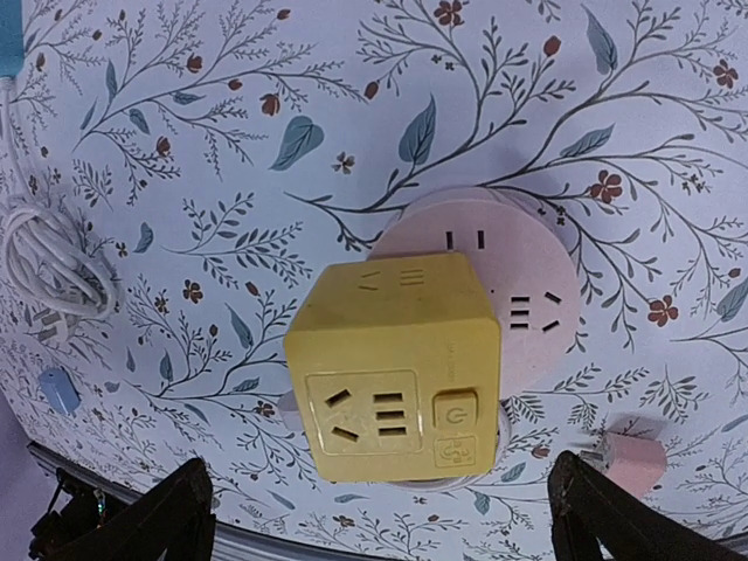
### Assuming the round pink socket located at (523, 265) and the yellow cube adapter located at (393, 339) were identical in real size, which would cover fewer pixels, the yellow cube adapter located at (393, 339) or the round pink socket located at (523, 265)?
1) the yellow cube adapter 2) the round pink socket
2

### If you pan a magnifier downward starting at the photo's top edge, which of the round pink socket located at (523, 265) or the plug located at (635, 462) does it pass over first?
1) the round pink socket 2) the plug
1

### If the arm picks up objects in order from the left of the image to the right, which does it grab first, the yellow cube adapter located at (393, 339) or the round pink socket located at (523, 265)?
1) the round pink socket 2) the yellow cube adapter
2

### If you ran a tape measure from the lens to each object, which of the yellow cube adapter located at (393, 339) or the plug located at (635, 462) would give the smaller reading?
1) the plug 2) the yellow cube adapter
2

### Which way would a fan aimed from the yellow cube adapter located at (393, 339) at the plug located at (635, 462) push the air, right or left as seen by the camera?
1) left 2) right
2

